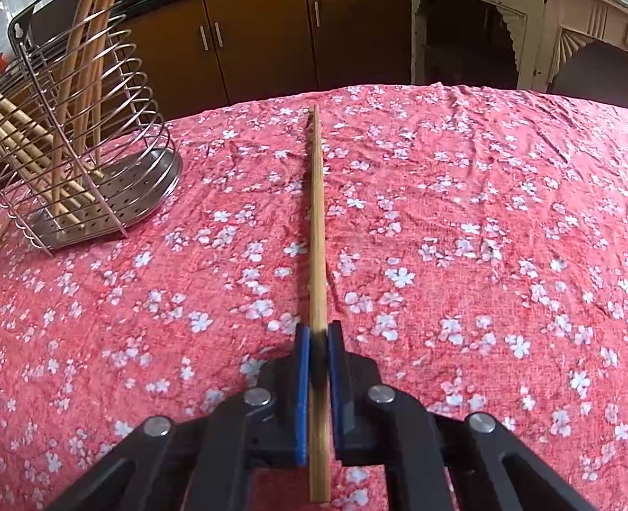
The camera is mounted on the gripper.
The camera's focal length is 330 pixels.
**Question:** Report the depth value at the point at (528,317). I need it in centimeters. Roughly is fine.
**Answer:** 12 centimeters

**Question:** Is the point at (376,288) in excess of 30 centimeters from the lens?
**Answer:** no

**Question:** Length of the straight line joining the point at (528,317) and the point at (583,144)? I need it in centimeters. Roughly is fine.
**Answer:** 22 centimeters

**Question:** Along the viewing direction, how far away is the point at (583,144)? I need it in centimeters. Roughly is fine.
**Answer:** 21 centimeters

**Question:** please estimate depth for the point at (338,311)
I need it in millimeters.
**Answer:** 139 millimeters

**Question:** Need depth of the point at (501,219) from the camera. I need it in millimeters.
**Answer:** 163 millimeters

